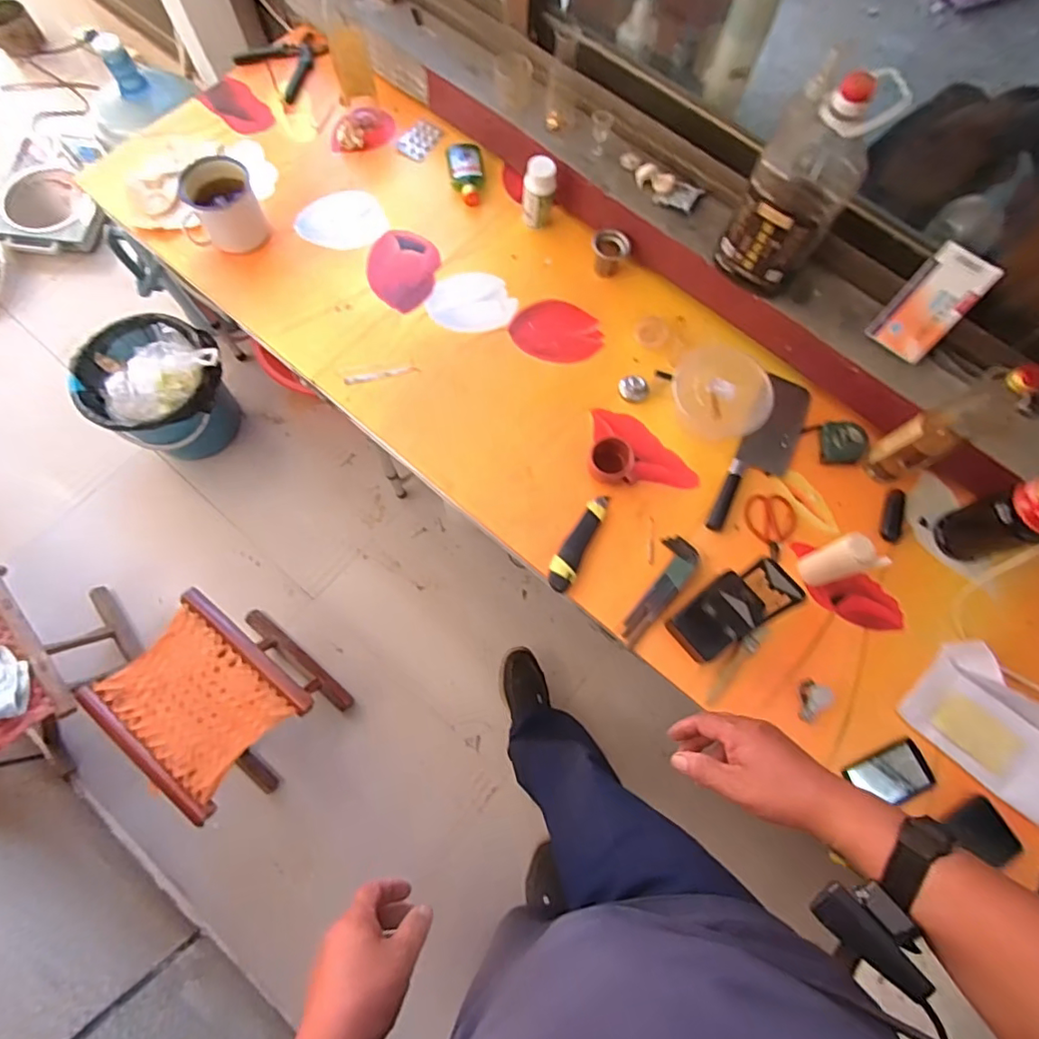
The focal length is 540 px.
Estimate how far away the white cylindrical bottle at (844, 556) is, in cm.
73.6
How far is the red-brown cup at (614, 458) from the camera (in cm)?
81.4
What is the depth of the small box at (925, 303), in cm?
76.4
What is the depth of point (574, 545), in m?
0.779
